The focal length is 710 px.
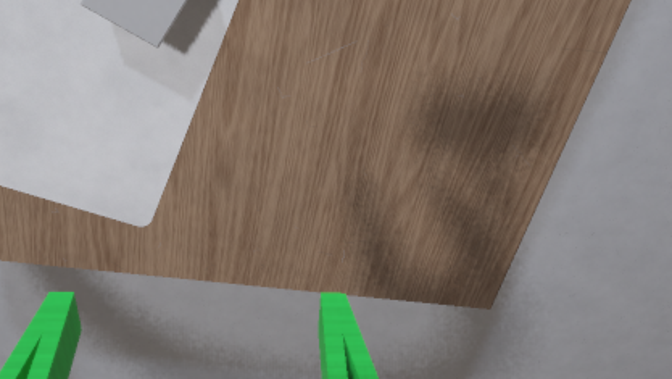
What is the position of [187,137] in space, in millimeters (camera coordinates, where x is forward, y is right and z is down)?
(480, -102, -35)

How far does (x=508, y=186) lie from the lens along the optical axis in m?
0.526

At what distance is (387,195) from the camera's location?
20.60 inches

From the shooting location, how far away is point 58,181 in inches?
19.41

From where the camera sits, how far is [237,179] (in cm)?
50.4

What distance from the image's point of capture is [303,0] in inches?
16.84

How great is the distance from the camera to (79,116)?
0.463 metres

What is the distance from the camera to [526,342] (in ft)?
5.204

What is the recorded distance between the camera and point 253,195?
514 mm

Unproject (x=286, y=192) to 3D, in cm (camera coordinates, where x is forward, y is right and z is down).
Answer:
(51.5, -3.7, 0.2)

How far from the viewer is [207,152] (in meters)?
0.488

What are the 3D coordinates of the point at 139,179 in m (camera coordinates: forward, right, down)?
(0.497, -0.141, -0.007)
